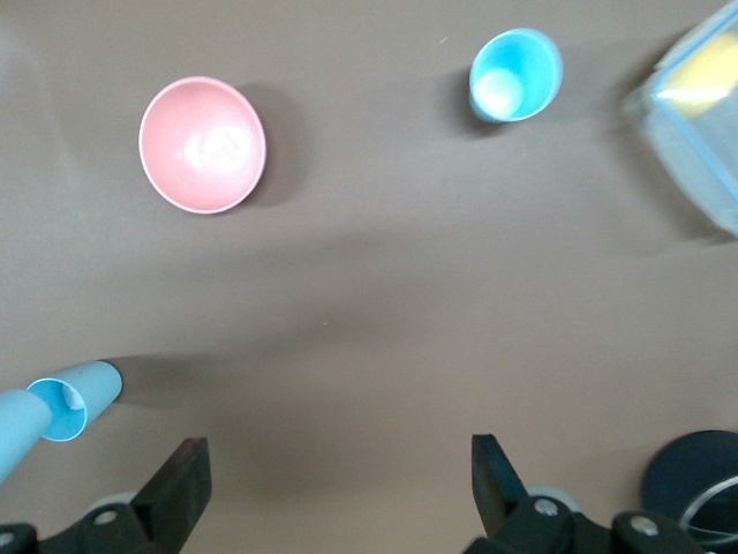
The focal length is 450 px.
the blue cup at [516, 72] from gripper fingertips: 42.9 centimeters.
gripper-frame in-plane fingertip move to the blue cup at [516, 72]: Right 16.2 centimeters; up 23.6 centimeters.
